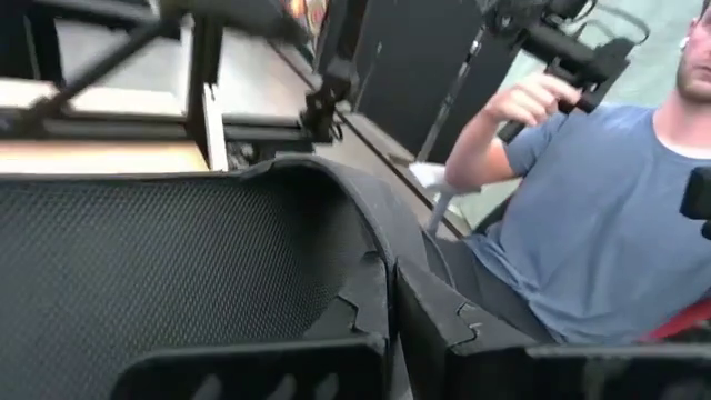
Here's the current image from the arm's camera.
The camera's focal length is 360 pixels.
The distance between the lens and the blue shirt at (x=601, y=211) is 644mm.
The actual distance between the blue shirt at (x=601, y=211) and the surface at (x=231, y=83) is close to 3043mm.
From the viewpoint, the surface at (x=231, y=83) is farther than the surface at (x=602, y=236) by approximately 2415mm.
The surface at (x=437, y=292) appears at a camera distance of 77mm.
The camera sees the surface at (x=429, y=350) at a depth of 69mm.
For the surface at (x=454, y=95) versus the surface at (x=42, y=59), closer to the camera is the surface at (x=42, y=59).
